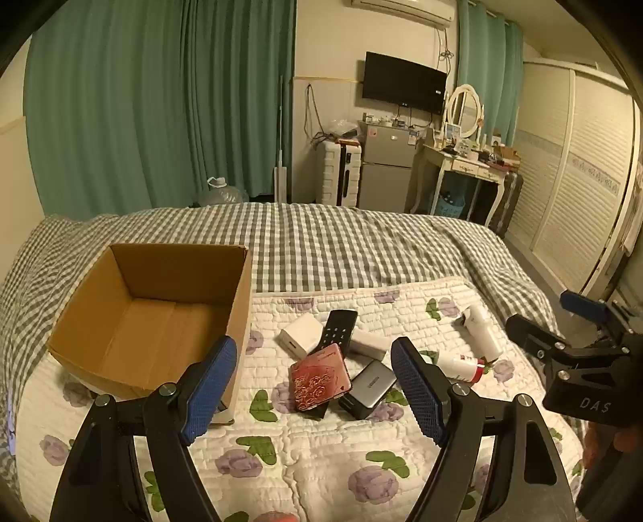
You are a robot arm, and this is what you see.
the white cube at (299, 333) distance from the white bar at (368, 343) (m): 0.092
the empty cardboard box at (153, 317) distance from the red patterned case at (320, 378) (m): 0.259
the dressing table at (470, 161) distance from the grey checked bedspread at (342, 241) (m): 1.795
